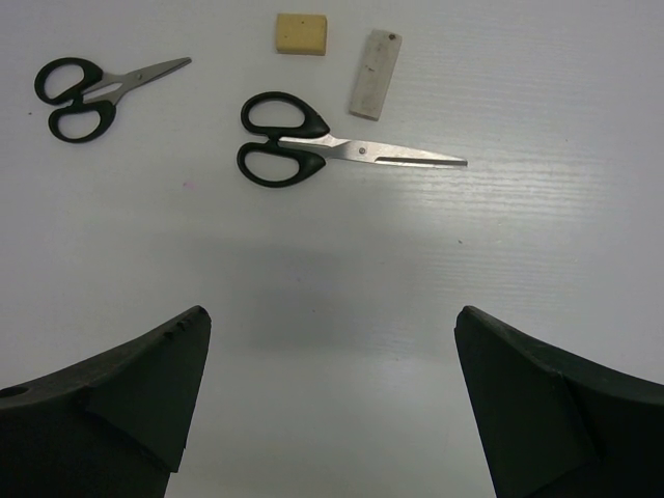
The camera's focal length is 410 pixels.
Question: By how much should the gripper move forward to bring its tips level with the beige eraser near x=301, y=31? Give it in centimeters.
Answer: Approximately 20.1 cm

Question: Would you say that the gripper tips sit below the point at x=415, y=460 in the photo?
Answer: No

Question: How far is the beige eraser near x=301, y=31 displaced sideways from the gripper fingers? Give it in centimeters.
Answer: 2.0 cm to the left

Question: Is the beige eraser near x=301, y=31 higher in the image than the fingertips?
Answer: Yes

